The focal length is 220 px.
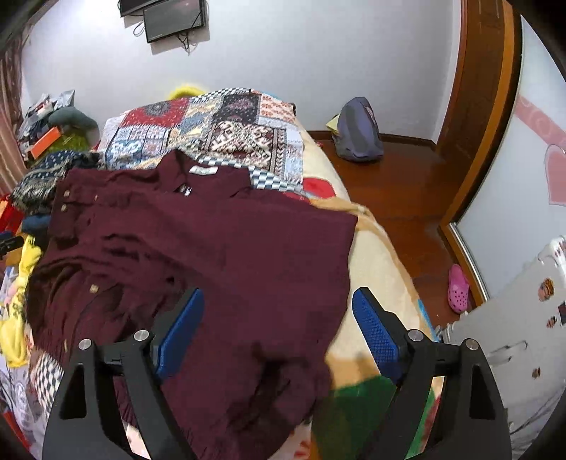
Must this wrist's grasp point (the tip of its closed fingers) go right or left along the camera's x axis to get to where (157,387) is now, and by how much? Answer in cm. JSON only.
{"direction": "left", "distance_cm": 3.8}

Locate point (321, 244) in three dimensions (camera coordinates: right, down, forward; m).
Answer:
(0.060, 0.013, 0.290)

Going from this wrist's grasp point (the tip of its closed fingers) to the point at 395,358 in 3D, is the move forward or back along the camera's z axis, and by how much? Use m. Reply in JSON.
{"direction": "back", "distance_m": 0.068}

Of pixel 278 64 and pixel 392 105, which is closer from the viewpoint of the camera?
pixel 278 64

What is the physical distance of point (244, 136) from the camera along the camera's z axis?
55.4cm

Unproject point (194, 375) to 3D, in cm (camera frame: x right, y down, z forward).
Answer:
(-7.9, 13.7, 16.9)

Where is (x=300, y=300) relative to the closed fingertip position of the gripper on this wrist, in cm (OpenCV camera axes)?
(2.6, 4.0, 11.5)

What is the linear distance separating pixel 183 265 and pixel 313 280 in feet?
0.553

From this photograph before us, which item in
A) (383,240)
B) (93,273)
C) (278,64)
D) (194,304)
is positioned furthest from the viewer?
(278,64)

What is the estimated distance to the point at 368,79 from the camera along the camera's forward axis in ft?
3.793

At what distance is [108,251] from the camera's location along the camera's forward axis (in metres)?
0.272

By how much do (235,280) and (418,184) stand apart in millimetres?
1437

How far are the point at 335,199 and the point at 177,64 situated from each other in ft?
4.690

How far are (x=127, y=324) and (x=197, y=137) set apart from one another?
20.56 inches

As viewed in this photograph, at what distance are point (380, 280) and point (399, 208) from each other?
39.12 inches

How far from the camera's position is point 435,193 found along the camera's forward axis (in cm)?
116.2

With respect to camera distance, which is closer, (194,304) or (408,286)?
(194,304)

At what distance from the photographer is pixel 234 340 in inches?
8.19

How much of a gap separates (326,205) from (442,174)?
1.591 metres

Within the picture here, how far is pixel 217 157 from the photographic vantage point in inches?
19.48

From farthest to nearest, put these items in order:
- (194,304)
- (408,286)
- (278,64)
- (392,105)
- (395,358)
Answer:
(392,105) > (278,64) > (408,286) > (194,304) > (395,358)

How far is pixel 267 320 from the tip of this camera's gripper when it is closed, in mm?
114

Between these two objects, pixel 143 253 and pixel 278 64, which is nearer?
pixel 143 253

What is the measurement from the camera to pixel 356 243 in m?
0.327

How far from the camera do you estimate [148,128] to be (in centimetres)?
59.5

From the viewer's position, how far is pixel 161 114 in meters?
0.639

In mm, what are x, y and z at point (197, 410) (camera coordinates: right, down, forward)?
(-71, 159, 139)
